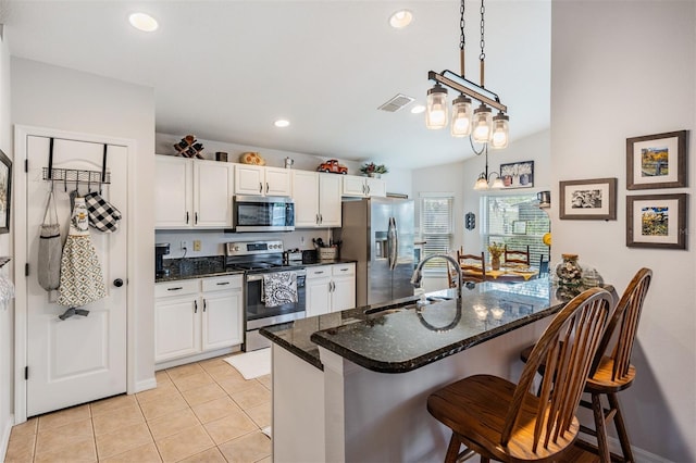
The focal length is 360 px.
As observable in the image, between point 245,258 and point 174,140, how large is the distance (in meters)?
1.57

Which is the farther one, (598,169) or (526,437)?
(598,169)

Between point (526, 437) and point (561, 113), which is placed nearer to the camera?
point (526, 437)

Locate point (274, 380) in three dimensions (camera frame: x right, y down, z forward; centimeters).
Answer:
(-32, 66, 157)

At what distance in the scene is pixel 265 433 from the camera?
7.88 feet

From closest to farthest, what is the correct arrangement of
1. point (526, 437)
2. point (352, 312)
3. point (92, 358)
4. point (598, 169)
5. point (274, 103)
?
point (526, 437), point (352, 312), point (598, 169), point (92, 358), point (274, 103)

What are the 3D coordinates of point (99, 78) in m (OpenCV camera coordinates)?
(-1.90, -1.17, 2.73)

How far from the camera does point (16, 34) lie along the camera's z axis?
2197 mm

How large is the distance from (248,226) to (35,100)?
2.07 m

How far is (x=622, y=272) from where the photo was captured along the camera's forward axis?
211cm

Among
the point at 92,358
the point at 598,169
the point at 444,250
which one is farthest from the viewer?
the point at 444,250

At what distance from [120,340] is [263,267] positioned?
1522 mm

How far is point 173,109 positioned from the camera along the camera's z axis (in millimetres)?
3344

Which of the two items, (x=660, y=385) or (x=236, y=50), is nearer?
(x=660, y=385)

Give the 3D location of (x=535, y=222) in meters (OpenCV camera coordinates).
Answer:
(2.92, -0.14, 5.55)

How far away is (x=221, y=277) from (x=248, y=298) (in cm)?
37

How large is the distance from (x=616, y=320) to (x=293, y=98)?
9.78 ft

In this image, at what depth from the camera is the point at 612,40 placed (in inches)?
84.0

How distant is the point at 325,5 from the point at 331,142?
245 centimetres

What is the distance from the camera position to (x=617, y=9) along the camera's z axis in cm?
212

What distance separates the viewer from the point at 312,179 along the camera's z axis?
4.71m

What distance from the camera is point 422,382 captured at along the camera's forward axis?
1.46 meters

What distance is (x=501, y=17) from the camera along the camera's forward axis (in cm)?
256
